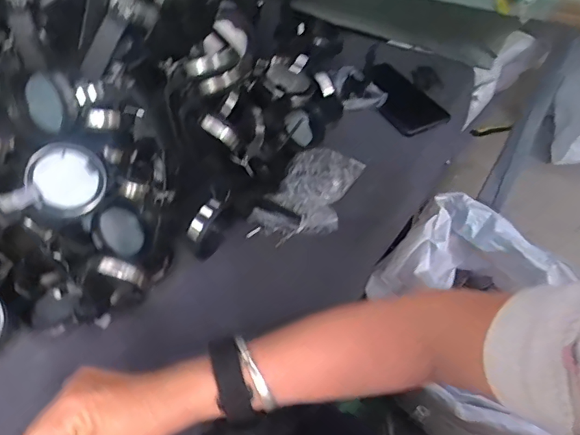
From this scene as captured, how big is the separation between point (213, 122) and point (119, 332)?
240 mm

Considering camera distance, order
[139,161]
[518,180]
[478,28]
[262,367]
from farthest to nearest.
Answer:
[518,180] → [478,28] → [139,161] → [262,367]

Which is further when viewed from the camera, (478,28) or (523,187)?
(523,187)

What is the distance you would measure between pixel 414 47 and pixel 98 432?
758 mm

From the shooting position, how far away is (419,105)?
2.494ft

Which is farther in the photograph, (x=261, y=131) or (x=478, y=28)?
(x=478, y=28)

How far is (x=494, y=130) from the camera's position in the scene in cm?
142.6

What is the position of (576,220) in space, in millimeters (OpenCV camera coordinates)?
(835, 10, 1455)

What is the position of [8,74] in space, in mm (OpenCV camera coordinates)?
(-279, -141, 463)

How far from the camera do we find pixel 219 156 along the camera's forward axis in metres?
0.53

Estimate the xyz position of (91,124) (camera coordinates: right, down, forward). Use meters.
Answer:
(-0.204, -0.095, 0.482)

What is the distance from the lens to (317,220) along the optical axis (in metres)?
0.56

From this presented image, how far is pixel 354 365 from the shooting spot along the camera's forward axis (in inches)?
14.62

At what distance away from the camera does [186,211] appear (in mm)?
544

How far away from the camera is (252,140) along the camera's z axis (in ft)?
1.84

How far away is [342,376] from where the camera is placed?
37.3 centimetres

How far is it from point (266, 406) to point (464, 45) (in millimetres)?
662

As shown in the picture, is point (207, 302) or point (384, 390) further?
point (207, 302)

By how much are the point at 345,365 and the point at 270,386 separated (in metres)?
0.06

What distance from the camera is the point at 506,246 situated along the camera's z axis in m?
0.77

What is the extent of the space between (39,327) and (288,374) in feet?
0.93

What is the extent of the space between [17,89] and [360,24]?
0.59 metres

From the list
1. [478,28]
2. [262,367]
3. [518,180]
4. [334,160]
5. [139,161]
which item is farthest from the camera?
[518,180]
